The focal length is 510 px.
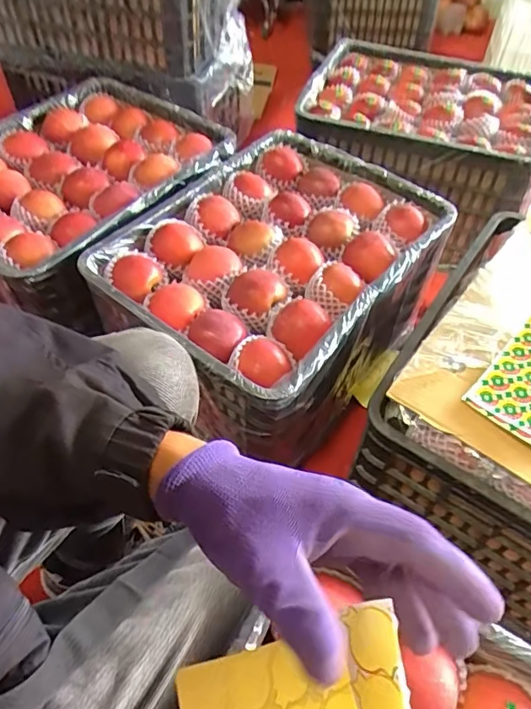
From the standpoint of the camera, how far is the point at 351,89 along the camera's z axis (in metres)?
1.101

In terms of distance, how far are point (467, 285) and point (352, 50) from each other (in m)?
0.787

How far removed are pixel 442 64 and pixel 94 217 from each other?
2.975ft

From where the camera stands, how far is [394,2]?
55.17 inches

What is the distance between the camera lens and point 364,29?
1.532m

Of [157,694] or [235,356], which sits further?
[235,356]

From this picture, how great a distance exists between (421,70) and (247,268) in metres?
0.714

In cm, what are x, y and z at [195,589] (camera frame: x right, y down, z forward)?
(-6.6, 22.3, 48.7)

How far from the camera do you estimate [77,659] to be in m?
0.399

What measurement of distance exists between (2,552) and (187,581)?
18.0 centimetres

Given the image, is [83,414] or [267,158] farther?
[267,158]

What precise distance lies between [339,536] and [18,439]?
0.624ft

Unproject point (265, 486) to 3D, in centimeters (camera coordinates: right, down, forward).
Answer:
(0.0, 7.0, 27.3)

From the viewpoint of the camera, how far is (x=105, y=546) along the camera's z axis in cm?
63.1

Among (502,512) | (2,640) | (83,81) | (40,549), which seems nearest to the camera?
(2,640)

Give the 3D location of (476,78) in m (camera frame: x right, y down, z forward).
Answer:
(0.471, -0.616, 1.144)

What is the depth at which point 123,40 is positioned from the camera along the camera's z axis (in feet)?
3.291

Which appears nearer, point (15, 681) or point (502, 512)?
point (15, 681)

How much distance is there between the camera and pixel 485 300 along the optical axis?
68.5 cm

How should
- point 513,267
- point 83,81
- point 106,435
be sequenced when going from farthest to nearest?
point 83,81 → point 513,267 → point 106,435

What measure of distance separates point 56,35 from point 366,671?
3.960ft

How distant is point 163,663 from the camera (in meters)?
0.441

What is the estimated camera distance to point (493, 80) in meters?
1.124
